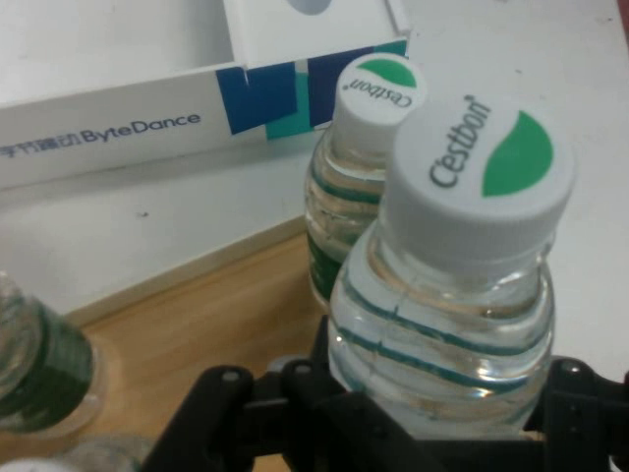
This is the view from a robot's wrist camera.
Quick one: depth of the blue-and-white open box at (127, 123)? 37.3 centimeters
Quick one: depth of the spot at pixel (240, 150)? 41.7 centimeters
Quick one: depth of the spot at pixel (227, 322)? 36.0 centimeters
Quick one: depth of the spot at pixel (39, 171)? 39.9 centimeters
